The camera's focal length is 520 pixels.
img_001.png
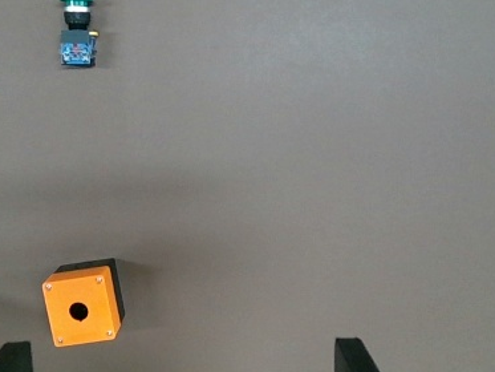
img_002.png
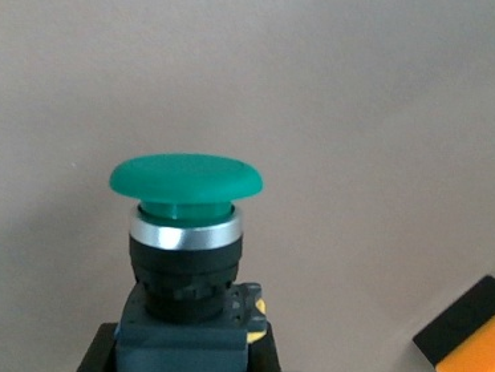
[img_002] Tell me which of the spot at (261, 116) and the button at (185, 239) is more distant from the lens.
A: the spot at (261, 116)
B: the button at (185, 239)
A
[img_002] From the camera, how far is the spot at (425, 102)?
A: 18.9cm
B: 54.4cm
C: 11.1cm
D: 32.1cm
D
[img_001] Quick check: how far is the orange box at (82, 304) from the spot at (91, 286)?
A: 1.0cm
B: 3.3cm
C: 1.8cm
B
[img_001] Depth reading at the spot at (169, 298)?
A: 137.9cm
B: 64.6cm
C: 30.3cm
B
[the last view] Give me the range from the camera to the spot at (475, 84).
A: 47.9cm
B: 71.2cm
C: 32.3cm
C
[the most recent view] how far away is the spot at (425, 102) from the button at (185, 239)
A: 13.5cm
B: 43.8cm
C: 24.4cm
C
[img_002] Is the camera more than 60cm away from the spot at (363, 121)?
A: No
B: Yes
A
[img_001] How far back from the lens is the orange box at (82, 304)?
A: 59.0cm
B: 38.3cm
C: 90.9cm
A
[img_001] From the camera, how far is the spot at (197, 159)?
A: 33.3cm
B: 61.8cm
B
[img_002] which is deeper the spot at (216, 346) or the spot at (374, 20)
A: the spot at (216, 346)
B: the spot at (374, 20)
B
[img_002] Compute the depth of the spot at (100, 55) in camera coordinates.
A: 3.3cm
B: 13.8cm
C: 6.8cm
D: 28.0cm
D
